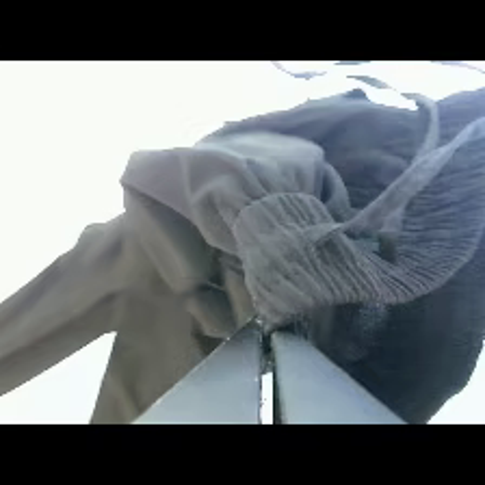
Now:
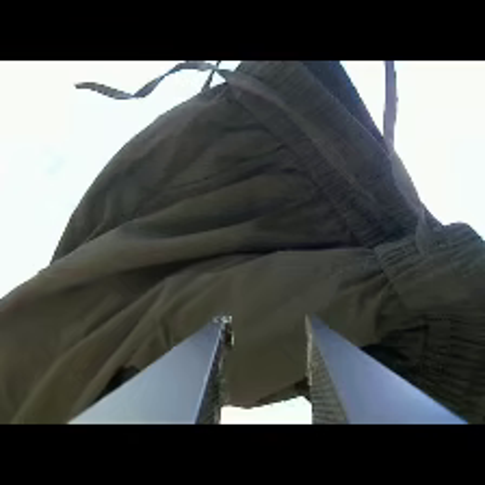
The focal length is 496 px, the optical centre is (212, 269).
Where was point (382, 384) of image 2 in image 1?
on the gripper
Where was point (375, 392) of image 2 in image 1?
on the gripper
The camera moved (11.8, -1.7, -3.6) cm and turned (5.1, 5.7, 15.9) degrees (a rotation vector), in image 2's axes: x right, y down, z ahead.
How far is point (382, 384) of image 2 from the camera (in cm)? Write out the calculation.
In image 1: it moves with the camera, so can't triangulate
Depth by eye ≈ 11.4 cm
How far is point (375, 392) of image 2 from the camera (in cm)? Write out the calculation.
In image 1: it moves with the camera, so can't triangulate
Depth by eye ≈ 11.0 cm
